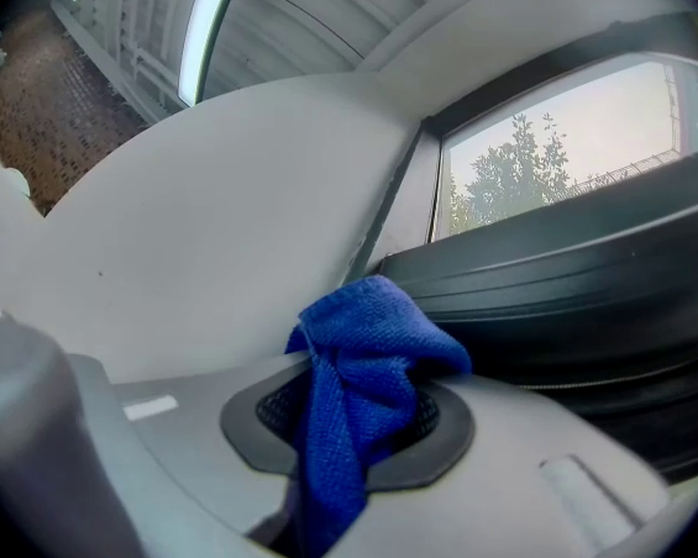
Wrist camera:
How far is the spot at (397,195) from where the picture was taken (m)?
roughly 0.262 m

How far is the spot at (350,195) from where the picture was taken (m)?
roughly 0.255 m

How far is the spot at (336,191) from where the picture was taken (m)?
roughly 0.240 m

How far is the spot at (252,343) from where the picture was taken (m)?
roughly 0.151 m

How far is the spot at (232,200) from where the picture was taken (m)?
roughly 0.154 m

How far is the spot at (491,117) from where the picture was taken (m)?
roughly 0.428 m

